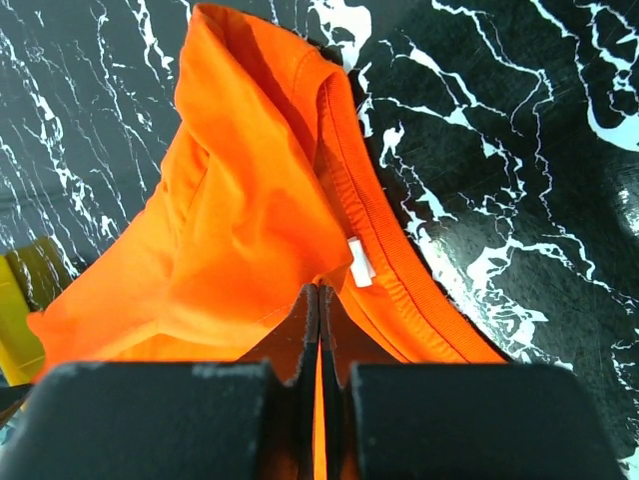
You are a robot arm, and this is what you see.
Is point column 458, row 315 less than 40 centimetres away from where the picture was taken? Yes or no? yes
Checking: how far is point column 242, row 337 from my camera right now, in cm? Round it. 25 centimetres
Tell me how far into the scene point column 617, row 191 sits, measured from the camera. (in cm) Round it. 15 centimetres
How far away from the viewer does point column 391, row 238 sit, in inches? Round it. 8 inches
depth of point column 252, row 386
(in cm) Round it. 3 centimetres
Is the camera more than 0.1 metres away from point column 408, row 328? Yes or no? yes
